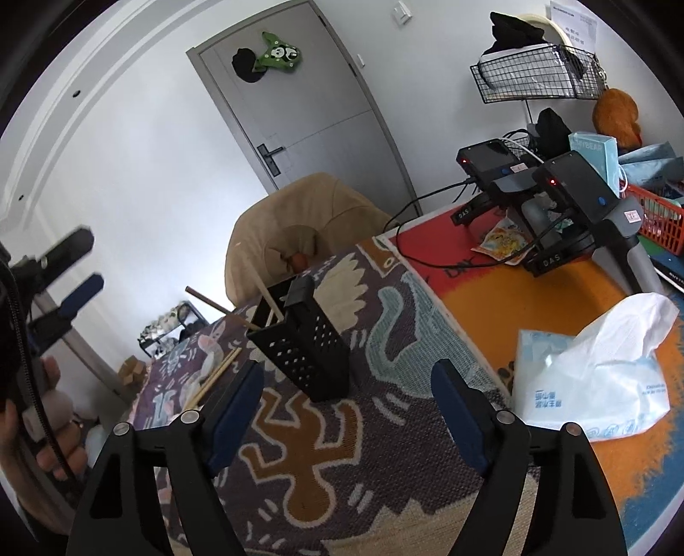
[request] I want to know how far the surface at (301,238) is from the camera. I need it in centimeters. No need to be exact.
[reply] About 72 centimeters from the camera.
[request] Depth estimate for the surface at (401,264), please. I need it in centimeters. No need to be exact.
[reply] 41 centimeters from the camera.
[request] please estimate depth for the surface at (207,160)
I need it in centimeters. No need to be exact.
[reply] It's roughly 137 centimeters from the lens.
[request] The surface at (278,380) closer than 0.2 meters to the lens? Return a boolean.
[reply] false
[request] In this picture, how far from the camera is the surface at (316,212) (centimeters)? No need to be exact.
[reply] About 67 centimeters.
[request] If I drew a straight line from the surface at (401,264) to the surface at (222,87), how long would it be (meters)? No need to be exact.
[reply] Looks like 1.68 meters.
